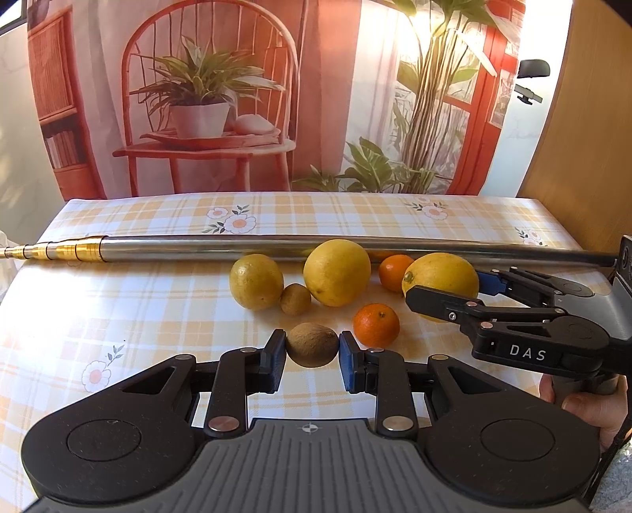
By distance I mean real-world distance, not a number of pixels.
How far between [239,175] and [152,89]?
30.4 centimetres

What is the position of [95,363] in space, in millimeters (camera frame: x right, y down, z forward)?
(-186, 84, 196)

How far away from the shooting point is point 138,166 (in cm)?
63.6

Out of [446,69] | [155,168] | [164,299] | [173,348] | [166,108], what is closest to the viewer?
[173,348]

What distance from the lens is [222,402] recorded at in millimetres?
69

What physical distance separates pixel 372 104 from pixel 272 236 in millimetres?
453

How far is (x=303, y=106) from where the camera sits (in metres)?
0.57

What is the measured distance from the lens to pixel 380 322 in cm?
21.8

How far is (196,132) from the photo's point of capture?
590 mm

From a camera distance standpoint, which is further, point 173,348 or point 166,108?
point 166,108

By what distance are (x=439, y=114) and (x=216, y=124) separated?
19.63 inches

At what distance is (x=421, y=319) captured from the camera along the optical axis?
0.849 ft

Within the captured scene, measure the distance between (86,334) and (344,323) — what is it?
0.796ft

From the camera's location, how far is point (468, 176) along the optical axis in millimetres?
650

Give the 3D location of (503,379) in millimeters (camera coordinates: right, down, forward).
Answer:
(174, 102, 211)

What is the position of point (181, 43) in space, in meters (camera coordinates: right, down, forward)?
(-0.266, -0.460, 0.434)

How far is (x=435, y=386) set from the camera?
8.0 cm

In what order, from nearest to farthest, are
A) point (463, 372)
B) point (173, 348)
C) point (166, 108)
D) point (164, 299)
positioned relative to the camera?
point (463, 372), point (173, 348), point (164, 299), point (166, 108)

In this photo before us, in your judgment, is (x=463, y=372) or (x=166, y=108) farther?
(x=166, y=108)

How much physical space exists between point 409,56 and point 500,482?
0.66 metres

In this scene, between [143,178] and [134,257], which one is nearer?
[134,257]

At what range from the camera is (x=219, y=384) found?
77 millimetres

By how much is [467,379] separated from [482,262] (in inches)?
10.80
